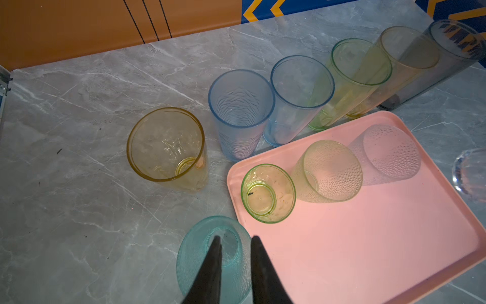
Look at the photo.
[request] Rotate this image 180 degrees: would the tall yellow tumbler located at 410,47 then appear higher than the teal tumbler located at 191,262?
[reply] No
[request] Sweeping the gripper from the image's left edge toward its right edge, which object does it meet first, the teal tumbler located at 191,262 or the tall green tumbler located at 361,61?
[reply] The teal tumbler
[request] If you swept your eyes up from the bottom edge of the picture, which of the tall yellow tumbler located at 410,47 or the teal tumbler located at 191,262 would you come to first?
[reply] The teal tumbler
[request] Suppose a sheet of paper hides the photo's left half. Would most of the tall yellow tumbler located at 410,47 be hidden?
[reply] No
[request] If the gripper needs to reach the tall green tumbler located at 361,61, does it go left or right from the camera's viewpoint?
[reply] Right
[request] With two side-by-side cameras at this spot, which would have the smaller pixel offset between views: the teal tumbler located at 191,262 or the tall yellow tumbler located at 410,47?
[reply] The tall yellow tumbler
